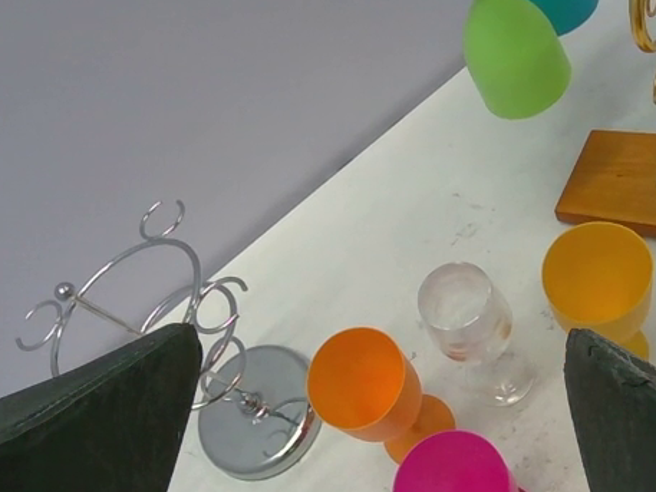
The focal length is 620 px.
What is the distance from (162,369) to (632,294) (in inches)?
15.52

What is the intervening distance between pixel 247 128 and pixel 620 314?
1.561 feet

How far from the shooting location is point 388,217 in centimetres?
76.2

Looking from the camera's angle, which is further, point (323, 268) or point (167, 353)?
point (323, 268)

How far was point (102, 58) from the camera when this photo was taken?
61.5 cm

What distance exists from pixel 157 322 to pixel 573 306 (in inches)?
22.11

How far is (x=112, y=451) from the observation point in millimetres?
109

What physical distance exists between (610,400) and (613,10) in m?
0.818

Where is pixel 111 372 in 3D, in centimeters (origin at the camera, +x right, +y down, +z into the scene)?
(-3.7, 2.2, 11.2)

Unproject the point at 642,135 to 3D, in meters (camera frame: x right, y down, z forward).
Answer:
(0.342, -0.121, 0.644)

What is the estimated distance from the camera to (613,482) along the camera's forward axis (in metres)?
0.107

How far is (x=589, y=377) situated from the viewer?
12.1 centimetres

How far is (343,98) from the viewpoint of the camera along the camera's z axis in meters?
0.787

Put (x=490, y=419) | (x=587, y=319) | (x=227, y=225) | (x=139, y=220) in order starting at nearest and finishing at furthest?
(x=587, y=319) → (x=490, y=419) → (x=139, y=220) → (x=227, y=225)

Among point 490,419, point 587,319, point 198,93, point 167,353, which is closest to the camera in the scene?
point 167,353

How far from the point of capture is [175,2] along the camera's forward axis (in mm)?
619

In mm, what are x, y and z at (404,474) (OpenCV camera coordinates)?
(54, 160, 427)

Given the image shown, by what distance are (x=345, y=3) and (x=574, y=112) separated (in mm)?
299

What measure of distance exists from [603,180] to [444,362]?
10.19 inches

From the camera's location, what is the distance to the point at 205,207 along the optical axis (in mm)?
778

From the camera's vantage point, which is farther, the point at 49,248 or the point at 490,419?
the point at 49,248

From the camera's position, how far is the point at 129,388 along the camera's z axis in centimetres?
11.6
